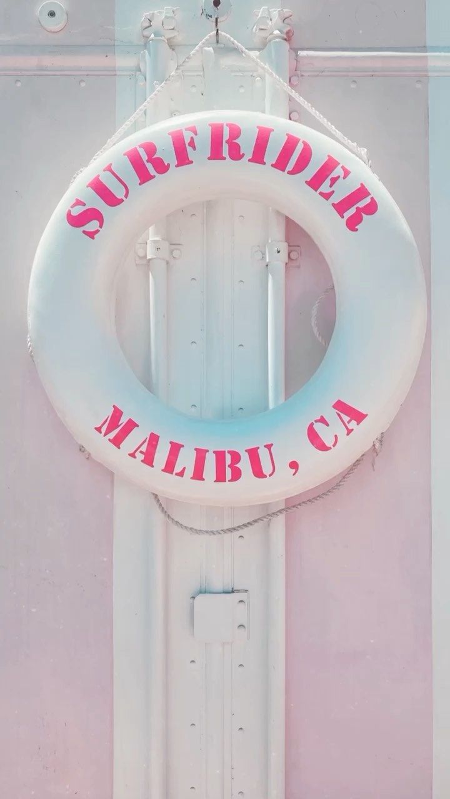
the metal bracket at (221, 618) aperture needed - 0.11 meters
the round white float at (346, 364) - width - 0.74 meters
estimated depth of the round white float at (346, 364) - 2.11 meters
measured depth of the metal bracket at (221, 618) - 2.18 meters
